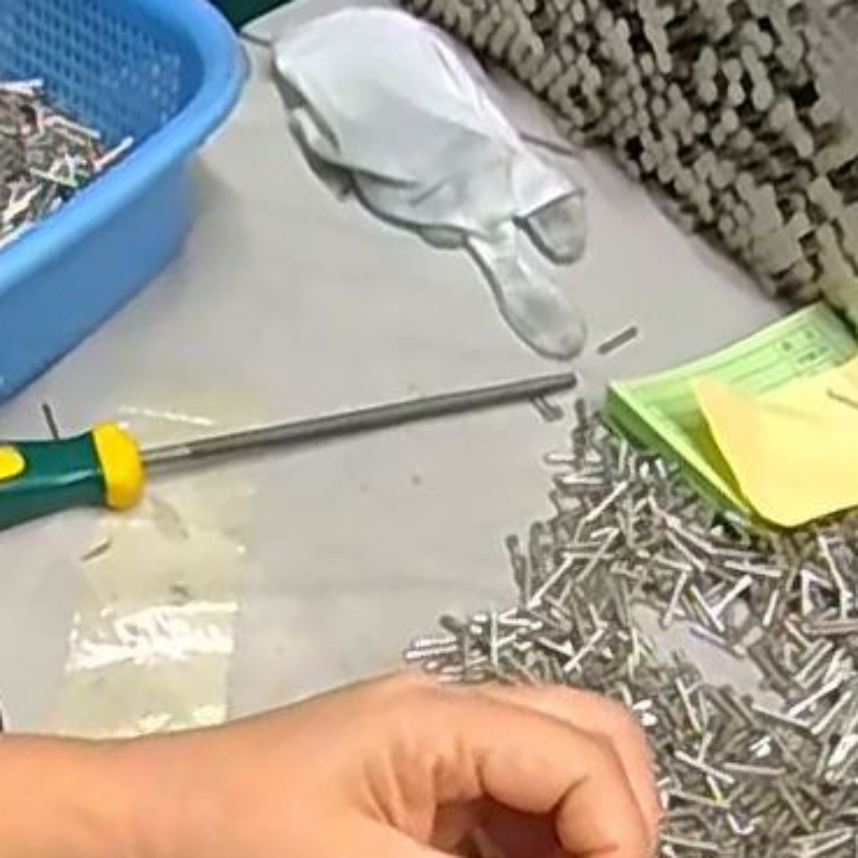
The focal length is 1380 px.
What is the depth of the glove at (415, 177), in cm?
49.7
